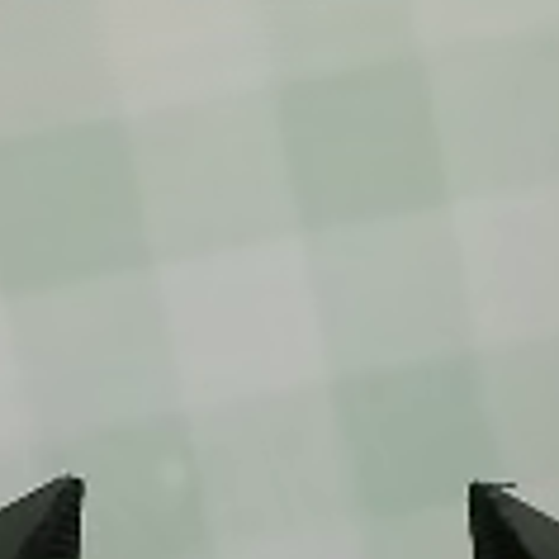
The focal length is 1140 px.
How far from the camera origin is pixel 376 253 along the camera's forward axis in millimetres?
301

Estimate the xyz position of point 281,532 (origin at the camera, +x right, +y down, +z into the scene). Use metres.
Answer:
(0.001, 0.068, 0.303)

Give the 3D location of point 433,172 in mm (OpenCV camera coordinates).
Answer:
(40, -28, 301)

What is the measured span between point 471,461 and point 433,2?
0.399 ft

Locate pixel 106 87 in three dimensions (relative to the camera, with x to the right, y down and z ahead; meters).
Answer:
(-0.044, -0.049, 0.295)

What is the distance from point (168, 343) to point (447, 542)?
0.305 feet

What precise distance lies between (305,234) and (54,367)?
0.074m

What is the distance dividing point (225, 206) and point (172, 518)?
8.4cm

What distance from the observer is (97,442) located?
0.981ft

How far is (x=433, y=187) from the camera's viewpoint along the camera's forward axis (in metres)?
0.301

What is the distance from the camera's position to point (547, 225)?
30.3cm

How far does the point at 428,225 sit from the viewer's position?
301 millimetres

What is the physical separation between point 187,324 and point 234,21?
79 millimetres

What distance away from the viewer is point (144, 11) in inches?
11.59

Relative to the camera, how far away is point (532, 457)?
306mm

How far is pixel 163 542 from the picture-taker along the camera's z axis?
301 mm

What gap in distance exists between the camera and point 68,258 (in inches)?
11.67

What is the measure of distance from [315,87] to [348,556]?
4.93 inches
